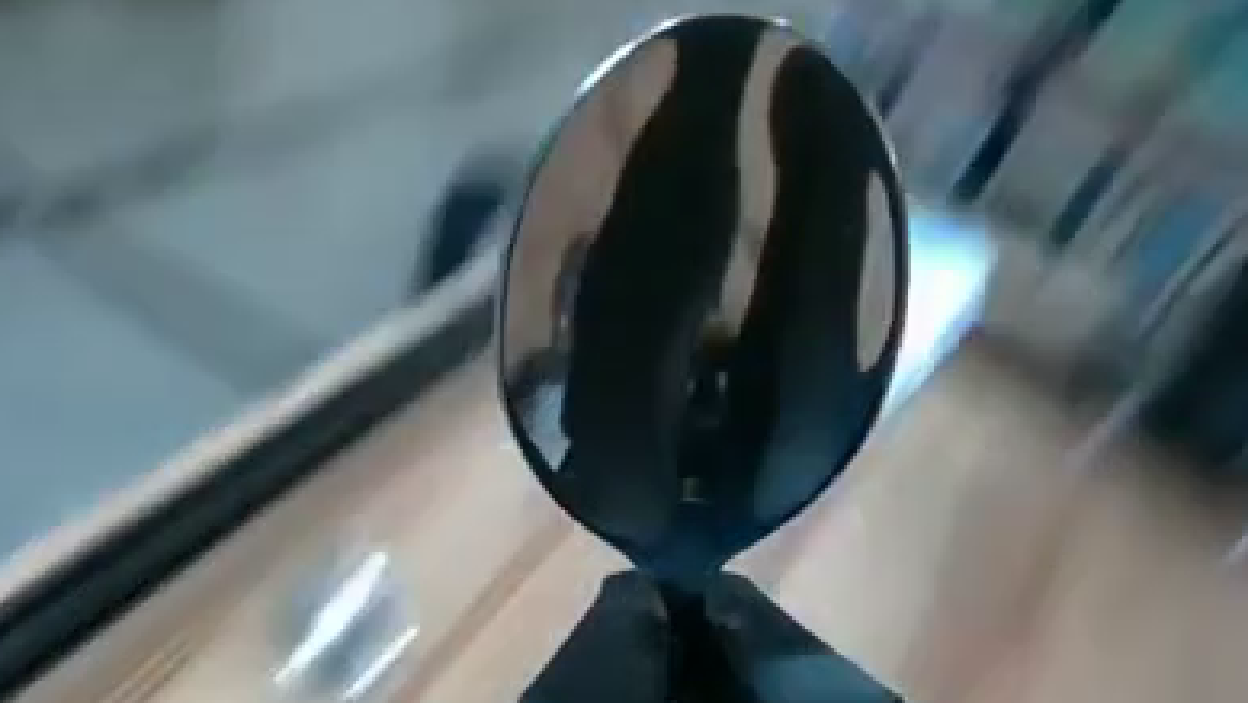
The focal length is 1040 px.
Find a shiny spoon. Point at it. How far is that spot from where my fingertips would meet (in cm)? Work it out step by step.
Where the fingertips would meet: pixel (677, 628), depth ≈ 11.0 cm
Shiny spoon: pixel (707, 284), depth ≈ 9.4 cm
Forward = object depth - fingertip depth = 9.4 - 11.0 = -1.6 cm
Right of the fingertips ≈ 0.1 cm
Down from the fingertips ≈ -3.4 cm
Total distance = sqrt(forward^2 + right^2 + down^2) = sqrt((-1.6)^2 + 0.1^2 + (-3.4)^2) = 3.8 cm
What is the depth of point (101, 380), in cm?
169.9
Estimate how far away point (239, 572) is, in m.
0.364
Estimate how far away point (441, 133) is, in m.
2.667
